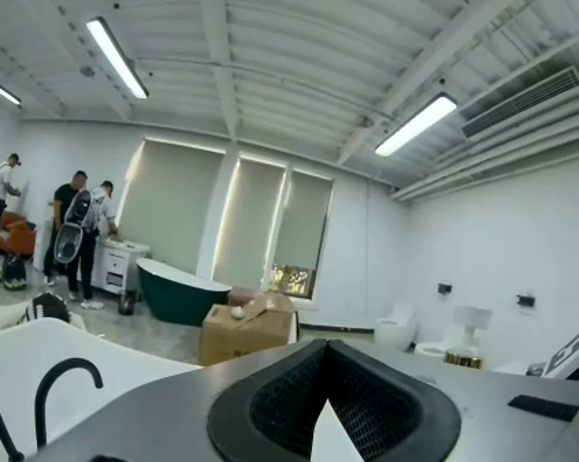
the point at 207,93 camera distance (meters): 2.34
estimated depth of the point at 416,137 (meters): 2.17
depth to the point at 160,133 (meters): 3.15
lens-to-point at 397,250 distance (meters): 3.29
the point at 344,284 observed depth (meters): 3.18
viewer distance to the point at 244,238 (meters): 3.15
